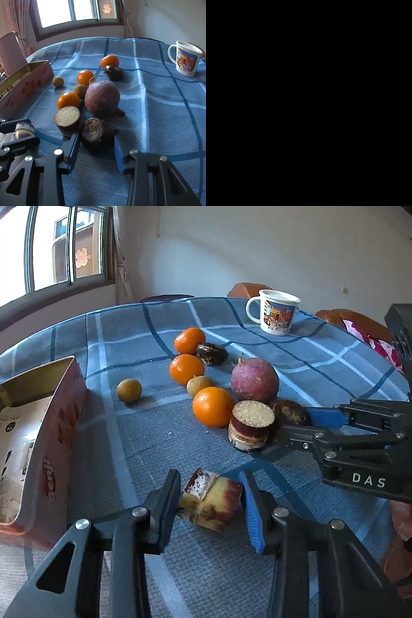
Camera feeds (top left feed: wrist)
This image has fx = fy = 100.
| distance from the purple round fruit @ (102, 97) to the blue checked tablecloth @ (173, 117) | 122 millimeters |
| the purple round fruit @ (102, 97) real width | 48 millimeters |
